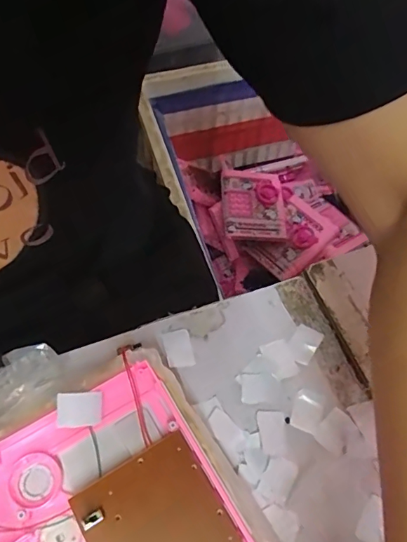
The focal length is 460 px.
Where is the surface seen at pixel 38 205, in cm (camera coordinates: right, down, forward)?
(-9.1, -3.6, 25.2)

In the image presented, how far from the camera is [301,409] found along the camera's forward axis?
334 mm

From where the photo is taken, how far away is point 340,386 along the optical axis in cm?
34.9

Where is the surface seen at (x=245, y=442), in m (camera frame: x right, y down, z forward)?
(0.029, 0.118, 0.318)

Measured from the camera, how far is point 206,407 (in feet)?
1.080

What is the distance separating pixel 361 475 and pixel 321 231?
694 mm

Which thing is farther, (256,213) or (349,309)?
(256,213)

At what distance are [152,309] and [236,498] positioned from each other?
0.625ft

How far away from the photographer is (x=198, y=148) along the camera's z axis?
1.047 metres

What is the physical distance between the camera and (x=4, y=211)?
0.243 meters

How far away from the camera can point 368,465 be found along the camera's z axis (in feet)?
1.044

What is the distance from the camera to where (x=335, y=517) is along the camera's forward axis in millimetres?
303

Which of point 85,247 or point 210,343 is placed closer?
point 210,343

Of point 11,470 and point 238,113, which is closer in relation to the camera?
point 11,470

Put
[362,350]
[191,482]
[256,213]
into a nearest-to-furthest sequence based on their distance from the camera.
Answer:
1. [191,482]
2. [362,350]
3. [256,213]

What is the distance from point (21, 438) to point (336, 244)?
2.830ft

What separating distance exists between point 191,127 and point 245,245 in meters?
0.280

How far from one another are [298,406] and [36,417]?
18.1cm

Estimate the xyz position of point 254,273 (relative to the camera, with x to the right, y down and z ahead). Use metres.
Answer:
(0.108, 0.006, 0.990)

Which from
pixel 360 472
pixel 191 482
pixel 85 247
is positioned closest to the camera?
pixel 191 482

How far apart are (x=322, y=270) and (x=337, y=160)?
16.9 centimetres

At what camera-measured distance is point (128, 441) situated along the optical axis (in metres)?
0.287

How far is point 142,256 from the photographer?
43.1cm
